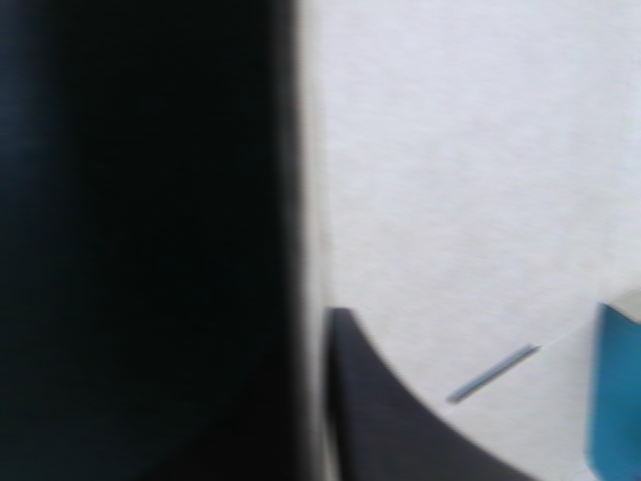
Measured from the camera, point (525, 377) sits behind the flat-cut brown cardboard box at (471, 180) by 0.06 meters.
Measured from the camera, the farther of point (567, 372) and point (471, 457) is point (567, 372).
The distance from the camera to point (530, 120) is 0.19 meters.
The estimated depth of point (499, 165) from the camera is 0.19 meters.
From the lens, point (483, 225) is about 0.19 meters away.
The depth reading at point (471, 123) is 0.17 meters.
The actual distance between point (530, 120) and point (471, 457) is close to 0.16 meters.
